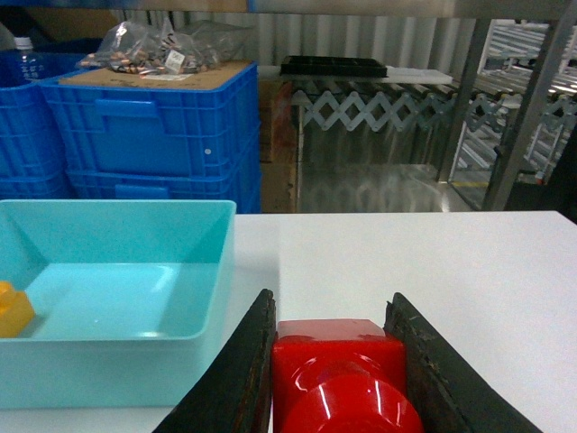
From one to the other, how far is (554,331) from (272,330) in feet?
1.64

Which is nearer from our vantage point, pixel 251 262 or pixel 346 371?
pixel 346 371

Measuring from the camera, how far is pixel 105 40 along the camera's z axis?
781 millimetres

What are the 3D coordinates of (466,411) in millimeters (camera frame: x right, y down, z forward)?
(30, 32, 62)

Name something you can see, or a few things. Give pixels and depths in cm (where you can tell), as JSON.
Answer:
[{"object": "red block", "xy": [338, 370], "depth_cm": 7.6}, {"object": "blue box", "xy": [118, 362]}, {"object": "folding lattice barrier", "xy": [379, 108], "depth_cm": 153.3}, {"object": "shelf", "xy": [532, 100], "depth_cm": 91.5}]

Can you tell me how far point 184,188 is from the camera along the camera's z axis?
679mm

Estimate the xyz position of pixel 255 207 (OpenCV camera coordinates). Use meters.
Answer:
(-0.106, -0.050, 1.015)

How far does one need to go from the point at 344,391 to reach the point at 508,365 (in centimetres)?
42.6

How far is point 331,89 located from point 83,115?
108.3 cm

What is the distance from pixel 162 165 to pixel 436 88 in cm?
133.1

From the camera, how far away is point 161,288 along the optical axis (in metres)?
0.48

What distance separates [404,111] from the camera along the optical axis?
1.57 meters

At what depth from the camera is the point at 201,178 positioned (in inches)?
26.34

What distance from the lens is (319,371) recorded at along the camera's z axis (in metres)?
0.08

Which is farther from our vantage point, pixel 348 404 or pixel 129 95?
pixel 129 95

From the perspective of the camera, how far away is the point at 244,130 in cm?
81.9

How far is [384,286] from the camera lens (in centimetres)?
50.7

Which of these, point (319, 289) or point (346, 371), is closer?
point (346, 371)
